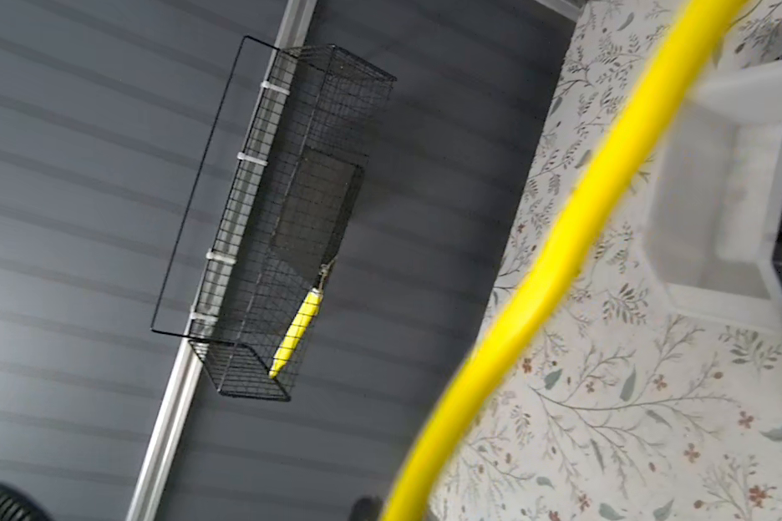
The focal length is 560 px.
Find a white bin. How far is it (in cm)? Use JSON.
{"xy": [720, 187], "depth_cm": 50.2}
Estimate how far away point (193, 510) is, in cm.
76.2
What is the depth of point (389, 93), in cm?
77.4
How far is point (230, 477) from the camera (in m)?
0.772
